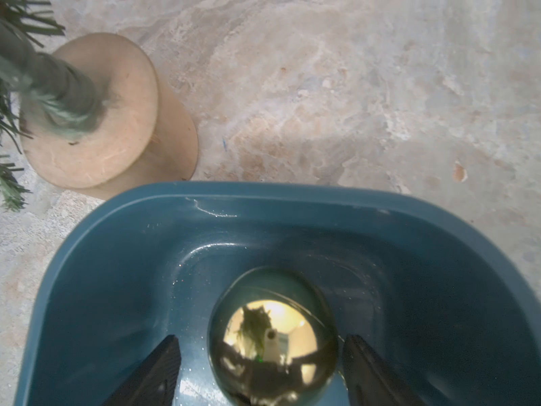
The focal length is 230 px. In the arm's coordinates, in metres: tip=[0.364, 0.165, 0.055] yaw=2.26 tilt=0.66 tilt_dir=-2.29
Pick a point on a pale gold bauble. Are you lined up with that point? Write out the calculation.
Pale gold bauble: pixel (273, 334)
Where the gripper would land if it went straight down: (261, 345)
Error right in the picture: about 0.006 m
Error up in the picture: about 0.007 m
Picture right, in the arm's axes = (cos(yaw), sin(yaw)) = (cos(2.26), sin(2.26)) = (-0.636, 0.772)
Picture up, in the arm's axes = (-sin(yaw), cos(yaw)) = (-0.772, -0.636)
Move = error right * picture right + error up * picture up = 0.006 * (-0.636, 0.772) + 0.007 * (-0.772, -0.636) = (-0.009, 0.000) m
Goal = tip + move = (0.364, 0.165) + (-0.009, 0.000) = (0.355, 0.165) m
Distance to move = sqrt((-0.009)^2 + 0.000^2) = 0.009 m
Lined up (within 0.02 m)? 0.009 < 0.02, so yes
